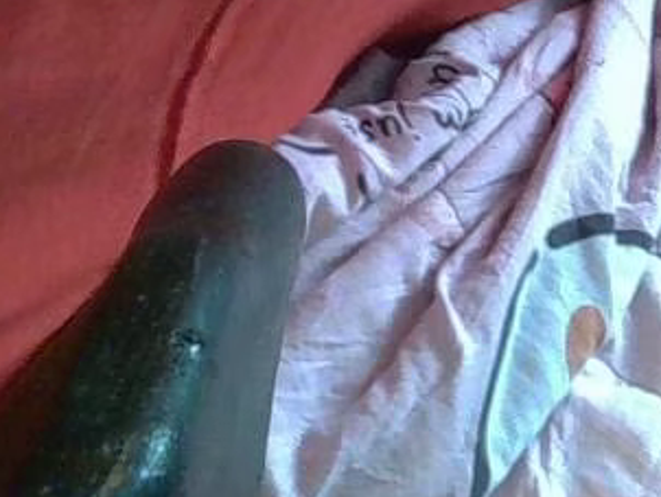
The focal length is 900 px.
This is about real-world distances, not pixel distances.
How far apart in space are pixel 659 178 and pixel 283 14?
308mm

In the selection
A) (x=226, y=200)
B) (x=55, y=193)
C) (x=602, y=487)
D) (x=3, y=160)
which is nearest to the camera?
(x=226, y=200)

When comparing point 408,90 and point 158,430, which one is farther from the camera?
point 408,90

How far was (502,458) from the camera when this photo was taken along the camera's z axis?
37.7 cm

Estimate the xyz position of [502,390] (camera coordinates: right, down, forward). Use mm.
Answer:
(73, 60, 379)

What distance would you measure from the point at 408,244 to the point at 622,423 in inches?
5.18

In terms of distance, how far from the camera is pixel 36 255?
0.20 m

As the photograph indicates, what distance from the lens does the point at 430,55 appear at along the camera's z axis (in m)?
0.44

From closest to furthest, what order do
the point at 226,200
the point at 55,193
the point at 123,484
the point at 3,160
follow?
the point at 123,484, the point at 226,200, the point at 3,160, the point at 55,193

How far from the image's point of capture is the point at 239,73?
0.22 meters

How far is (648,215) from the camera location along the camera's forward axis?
439 millimetres

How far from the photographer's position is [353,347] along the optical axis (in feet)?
1.18

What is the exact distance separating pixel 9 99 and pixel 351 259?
241mm

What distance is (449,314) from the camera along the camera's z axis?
0.37 meters

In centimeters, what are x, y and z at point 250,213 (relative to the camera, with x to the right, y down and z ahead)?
(-0.8, -0.4, 9.0)

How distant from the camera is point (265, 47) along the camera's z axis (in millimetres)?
220

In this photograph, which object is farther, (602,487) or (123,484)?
(602,487)

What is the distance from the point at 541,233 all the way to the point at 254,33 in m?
0.23

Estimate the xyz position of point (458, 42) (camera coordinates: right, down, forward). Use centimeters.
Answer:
(6.6, -10.7, 44.9)

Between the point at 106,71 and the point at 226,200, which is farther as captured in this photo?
the point at 106,71

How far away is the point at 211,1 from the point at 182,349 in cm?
11.1

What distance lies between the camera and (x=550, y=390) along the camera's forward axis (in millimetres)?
390

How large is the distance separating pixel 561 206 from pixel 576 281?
3.5 cm
